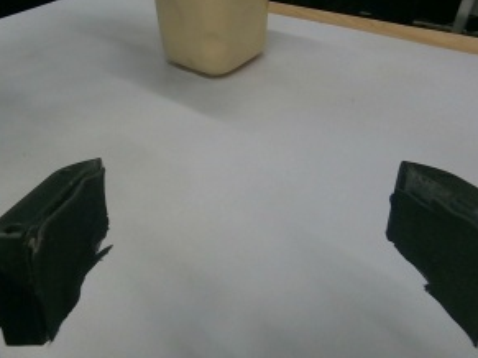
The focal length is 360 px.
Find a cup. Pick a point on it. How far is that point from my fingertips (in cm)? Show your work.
Where the fingertips would meet: at (239, 181), depth ~ 11.2 cm
Cup: at (214, 13), depth ~ 28.3 cm
Forward = object depth - fingertip depth = 28.3 - 11.2 = 17.1 cm
Right of the fingertips ~ -0.6 cm
Down from the fingertips ~ -12.3 cm
Total distance = sqrt(forward**2 + right**2 + down**2) = sqrt(17.1**2 + (-0.6)**2 + (-12.3)**2) = 21.1 cm
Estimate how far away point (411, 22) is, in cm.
151.3
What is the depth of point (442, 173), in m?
0.081
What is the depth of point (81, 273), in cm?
7.8
